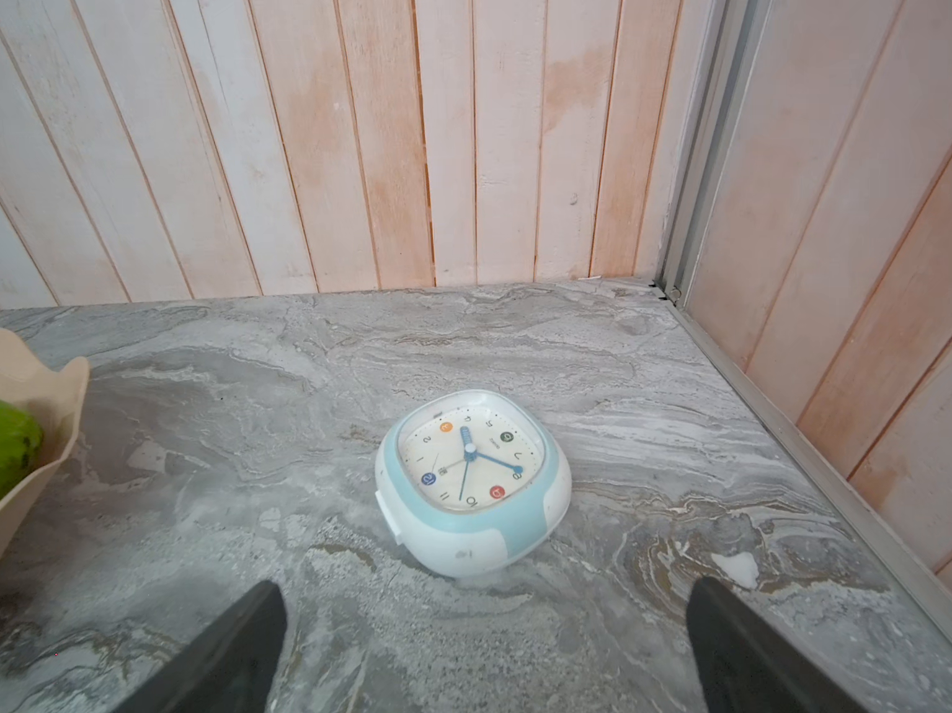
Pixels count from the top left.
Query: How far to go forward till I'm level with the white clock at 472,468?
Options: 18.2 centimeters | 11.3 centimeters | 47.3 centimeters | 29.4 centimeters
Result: 11.3 centimeters
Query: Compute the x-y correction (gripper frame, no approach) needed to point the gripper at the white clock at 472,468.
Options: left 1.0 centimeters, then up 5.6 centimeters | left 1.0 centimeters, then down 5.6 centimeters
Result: left 1.0 centimeters, then down 5.6 centimeters
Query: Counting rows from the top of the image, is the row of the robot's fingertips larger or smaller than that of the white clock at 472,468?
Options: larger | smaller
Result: larger
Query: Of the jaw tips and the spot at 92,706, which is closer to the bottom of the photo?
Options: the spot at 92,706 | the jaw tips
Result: the spot at 92,706
